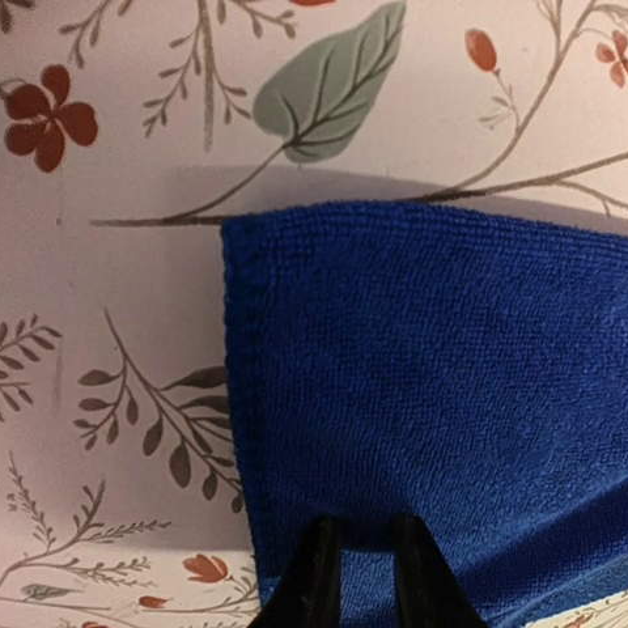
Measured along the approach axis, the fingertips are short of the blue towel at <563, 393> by 1.3 centimetres.
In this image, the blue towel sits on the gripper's right.
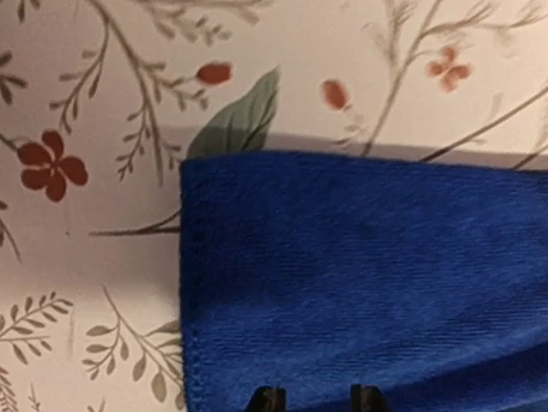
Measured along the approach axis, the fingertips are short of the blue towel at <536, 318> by 4.6 centimetres.
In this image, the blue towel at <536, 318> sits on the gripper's right.
